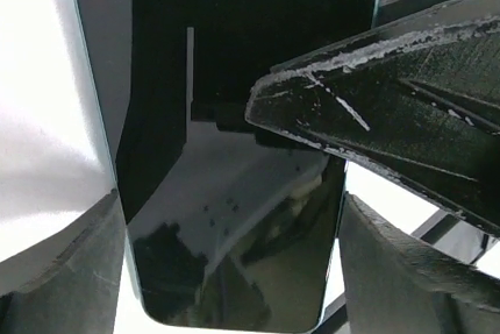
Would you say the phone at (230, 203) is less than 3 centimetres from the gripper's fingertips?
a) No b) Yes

b

